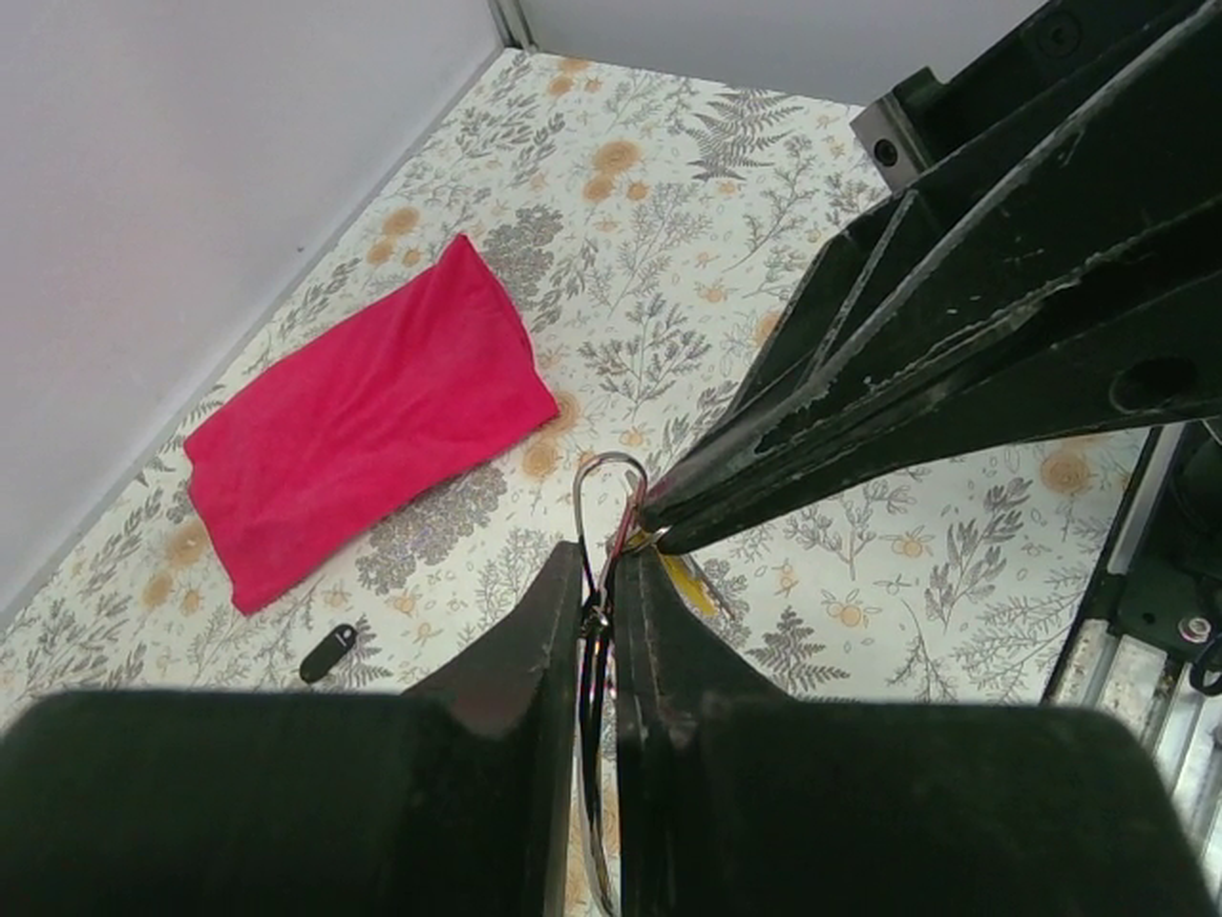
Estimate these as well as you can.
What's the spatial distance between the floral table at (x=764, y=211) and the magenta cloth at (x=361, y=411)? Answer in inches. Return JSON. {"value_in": 14.5}
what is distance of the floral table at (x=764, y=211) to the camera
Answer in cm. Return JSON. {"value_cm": 61.5}
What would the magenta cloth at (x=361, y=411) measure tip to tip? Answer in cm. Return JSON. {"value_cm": 29.6}
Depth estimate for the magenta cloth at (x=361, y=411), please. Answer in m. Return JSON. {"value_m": 0.599}
